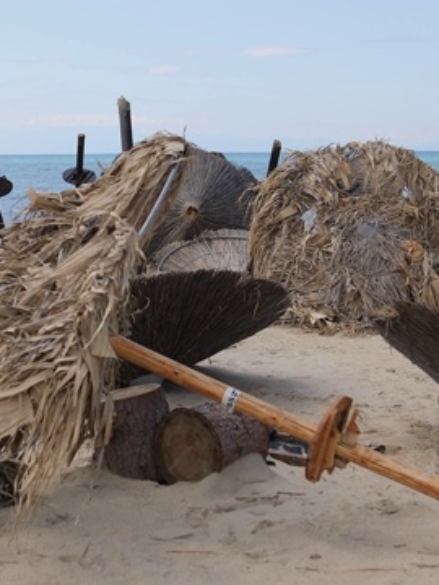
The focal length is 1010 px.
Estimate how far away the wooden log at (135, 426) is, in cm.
377.5
